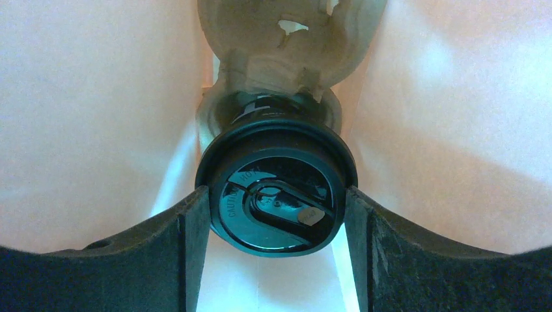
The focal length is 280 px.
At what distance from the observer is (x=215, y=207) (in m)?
0.145

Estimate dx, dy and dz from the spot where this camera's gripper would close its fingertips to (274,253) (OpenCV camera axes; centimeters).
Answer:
(-0.2, 3.8, 1.2)

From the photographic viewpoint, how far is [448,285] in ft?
0.185

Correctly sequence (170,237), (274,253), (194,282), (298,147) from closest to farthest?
(170,237), (194,282), (298,147), (274,253)

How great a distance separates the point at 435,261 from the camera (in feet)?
0.197

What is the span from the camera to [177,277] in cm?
9.4

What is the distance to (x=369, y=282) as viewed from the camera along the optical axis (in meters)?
0.104

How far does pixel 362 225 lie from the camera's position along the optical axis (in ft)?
0.371

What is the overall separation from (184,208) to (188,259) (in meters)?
0.019

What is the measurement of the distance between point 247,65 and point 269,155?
0.215ft

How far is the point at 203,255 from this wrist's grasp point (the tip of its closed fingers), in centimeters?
4.9

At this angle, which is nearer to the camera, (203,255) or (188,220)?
(188,220)

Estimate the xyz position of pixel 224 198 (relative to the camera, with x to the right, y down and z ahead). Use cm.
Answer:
(-2.9, 1.9, 14.4)

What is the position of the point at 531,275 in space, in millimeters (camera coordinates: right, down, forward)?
(37, 17, 41)

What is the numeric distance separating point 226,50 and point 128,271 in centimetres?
13.6

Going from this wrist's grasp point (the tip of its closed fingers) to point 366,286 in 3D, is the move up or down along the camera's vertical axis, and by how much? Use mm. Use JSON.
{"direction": "down", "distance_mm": 33}

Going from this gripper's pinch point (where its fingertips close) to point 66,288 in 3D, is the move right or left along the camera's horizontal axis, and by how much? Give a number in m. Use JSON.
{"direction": "left", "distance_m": 0.037}

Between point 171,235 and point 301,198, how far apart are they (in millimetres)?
73

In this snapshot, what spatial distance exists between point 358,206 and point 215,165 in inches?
2.91

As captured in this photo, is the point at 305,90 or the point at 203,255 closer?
the point at 203,255

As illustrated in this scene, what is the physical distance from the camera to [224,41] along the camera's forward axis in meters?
0.165

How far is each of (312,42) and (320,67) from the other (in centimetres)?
1.6

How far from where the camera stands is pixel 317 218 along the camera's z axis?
6.12 inches

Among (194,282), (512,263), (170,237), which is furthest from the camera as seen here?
(194,282)

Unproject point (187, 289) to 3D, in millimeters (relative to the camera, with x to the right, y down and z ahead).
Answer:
(-35, 48, 103)

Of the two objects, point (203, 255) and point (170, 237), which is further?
point (203, 255)

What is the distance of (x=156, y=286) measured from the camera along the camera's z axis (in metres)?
0.079
